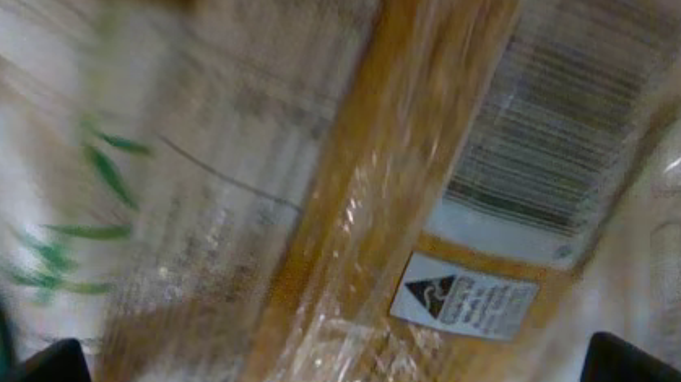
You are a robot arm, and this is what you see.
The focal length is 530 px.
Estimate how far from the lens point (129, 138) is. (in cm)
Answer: 9.6 centimeters
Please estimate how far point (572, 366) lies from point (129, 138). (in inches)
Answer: 4.2 inches
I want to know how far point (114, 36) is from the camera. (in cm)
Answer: 9.2 centimeters
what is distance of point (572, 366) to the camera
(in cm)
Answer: 12.0 centimeters
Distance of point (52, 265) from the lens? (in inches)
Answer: 4.0 inches
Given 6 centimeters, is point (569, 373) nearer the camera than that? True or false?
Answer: false
